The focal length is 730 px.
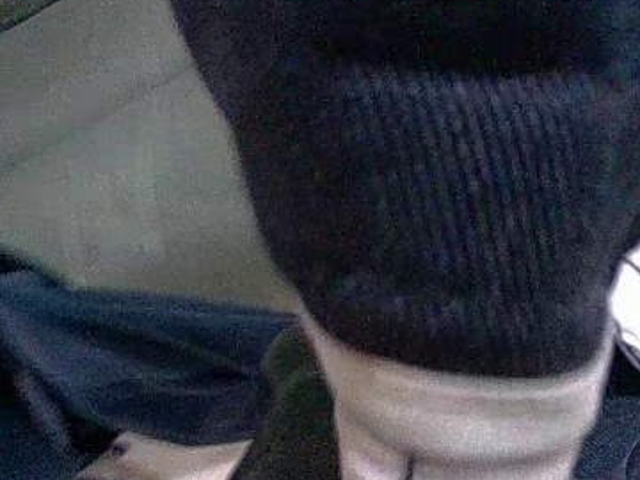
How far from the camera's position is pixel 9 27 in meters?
0.89

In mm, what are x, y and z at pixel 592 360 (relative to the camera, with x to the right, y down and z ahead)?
(21, 9, 54)

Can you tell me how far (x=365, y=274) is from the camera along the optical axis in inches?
2.10

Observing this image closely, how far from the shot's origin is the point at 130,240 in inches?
23.19

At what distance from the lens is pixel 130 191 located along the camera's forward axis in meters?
0.60

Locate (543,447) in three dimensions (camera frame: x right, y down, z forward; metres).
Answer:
(0.016, 0.015, 0.051)

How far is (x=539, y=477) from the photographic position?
0.168 feet

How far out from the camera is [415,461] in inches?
2.01

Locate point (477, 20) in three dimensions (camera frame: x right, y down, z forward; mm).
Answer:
(11, -15, 52)

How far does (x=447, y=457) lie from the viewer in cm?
5.1

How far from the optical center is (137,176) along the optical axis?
1.979ft

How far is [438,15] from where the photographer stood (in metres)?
0.05
